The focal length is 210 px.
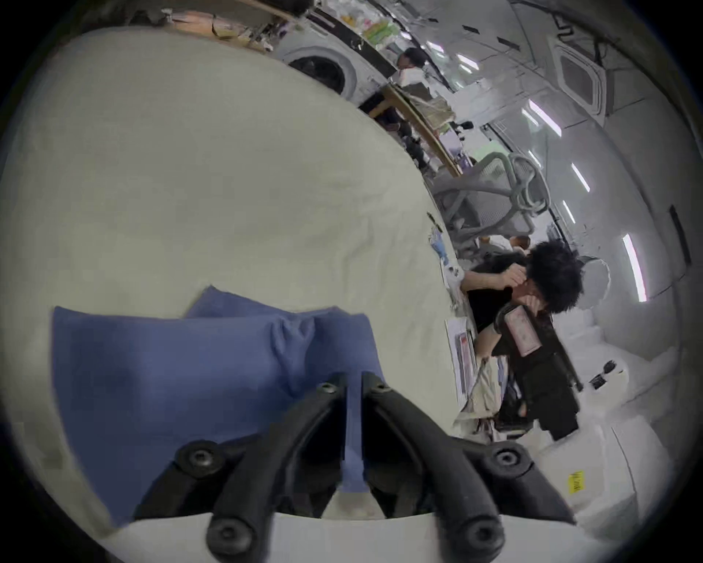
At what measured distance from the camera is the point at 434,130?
1.112 meters

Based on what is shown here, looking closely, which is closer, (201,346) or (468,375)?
(201,346)

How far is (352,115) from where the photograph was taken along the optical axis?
0.583 metres

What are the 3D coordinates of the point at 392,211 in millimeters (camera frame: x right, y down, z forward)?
(91, -158, 445)

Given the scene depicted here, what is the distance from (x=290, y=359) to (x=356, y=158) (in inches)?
17.24

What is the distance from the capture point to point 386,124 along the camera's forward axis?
63.24 inches

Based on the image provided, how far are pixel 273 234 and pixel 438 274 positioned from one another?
1.473 ft

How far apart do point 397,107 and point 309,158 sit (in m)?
1.089

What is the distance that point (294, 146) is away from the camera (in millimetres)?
277

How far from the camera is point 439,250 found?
609 millimetres

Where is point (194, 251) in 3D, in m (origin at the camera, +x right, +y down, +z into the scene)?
(-0.127, -0.025, 0.137)

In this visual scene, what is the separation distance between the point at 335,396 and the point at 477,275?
701 millimetres

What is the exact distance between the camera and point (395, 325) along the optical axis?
0.994 feet

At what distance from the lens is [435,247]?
23.33 inches

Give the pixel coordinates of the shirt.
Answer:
(170, 374)

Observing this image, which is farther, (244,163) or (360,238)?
(360,238)

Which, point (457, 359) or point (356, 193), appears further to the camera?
point (457, 359)

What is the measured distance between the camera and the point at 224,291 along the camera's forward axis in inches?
5.73
